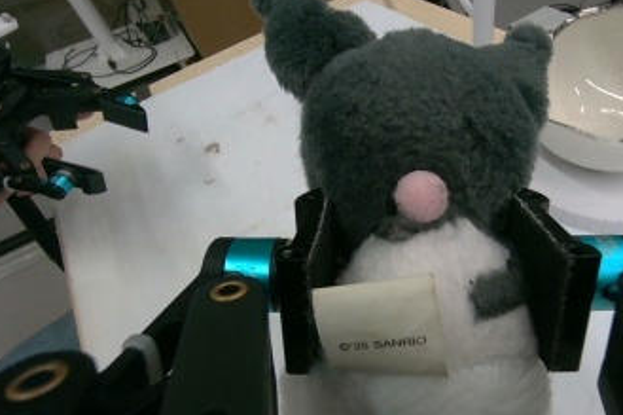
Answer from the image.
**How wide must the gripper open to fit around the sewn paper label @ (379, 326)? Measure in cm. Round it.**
2cm

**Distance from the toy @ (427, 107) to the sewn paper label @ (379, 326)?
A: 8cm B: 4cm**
B

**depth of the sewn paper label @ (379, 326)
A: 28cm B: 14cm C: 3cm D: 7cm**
D

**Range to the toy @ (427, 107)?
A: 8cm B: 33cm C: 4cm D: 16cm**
A

